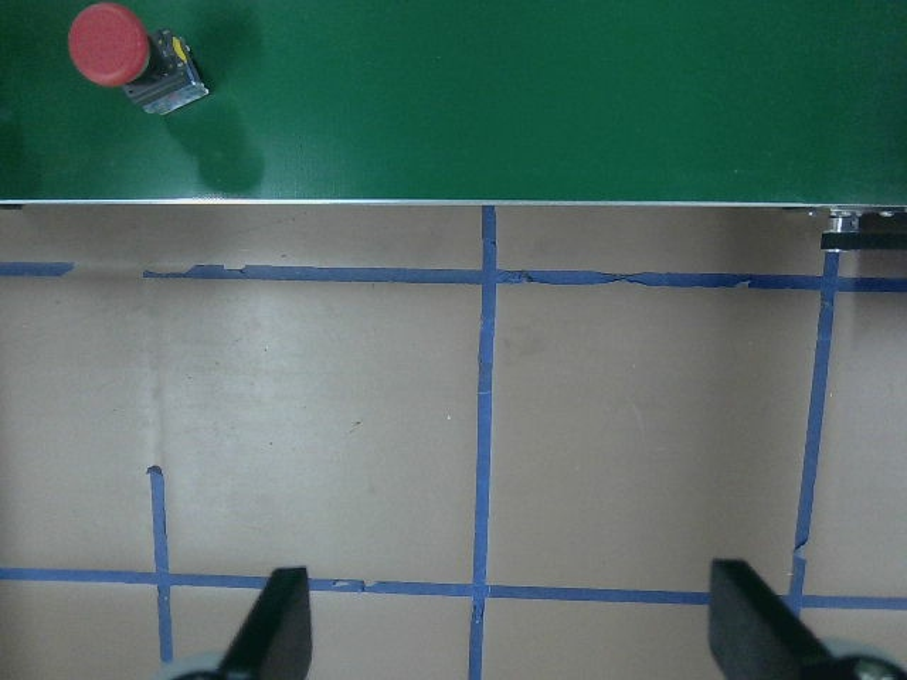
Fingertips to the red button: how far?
Roughly 326 mm

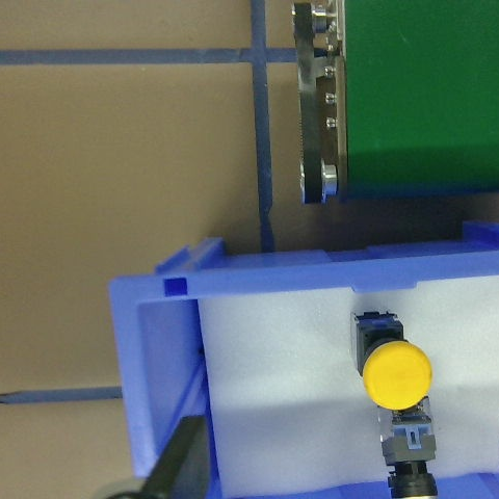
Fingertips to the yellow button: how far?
Roughly 113 mm

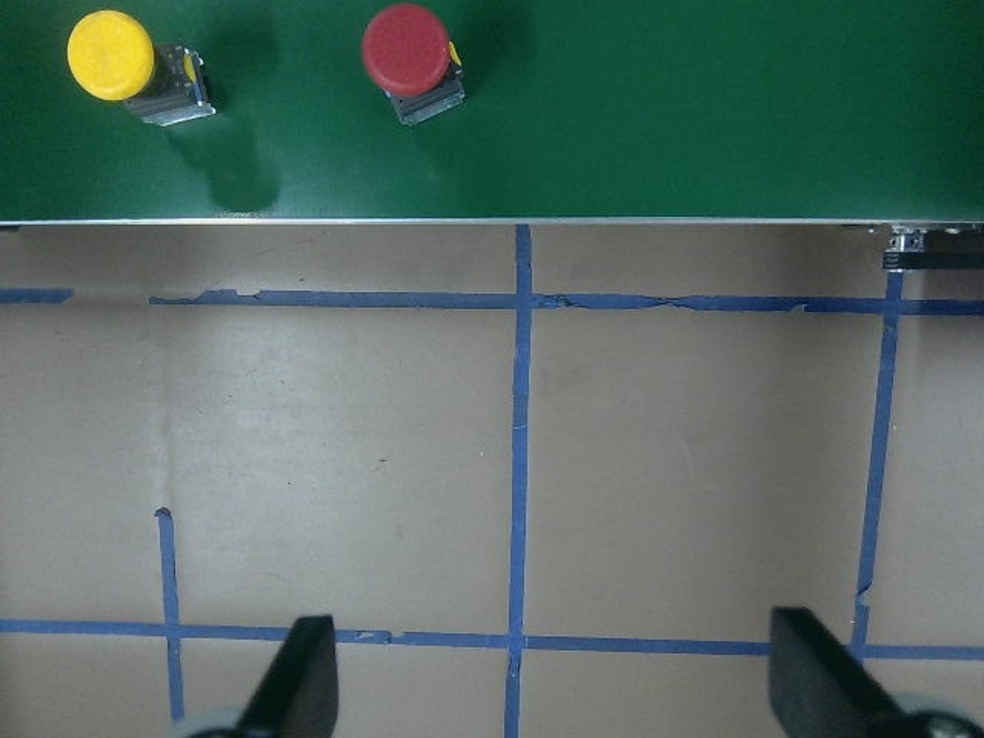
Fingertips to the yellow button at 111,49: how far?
Roughly 316 mm

